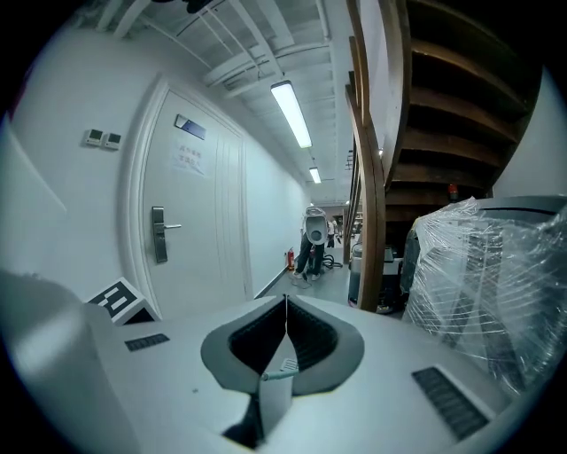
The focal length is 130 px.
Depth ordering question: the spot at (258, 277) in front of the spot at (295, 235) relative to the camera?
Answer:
yes
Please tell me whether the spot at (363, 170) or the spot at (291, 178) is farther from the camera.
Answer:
the spot at (291, 178)
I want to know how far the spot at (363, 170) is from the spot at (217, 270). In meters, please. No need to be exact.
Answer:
1.7m
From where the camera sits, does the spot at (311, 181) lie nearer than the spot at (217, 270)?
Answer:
no
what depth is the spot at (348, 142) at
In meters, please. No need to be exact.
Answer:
2.5m
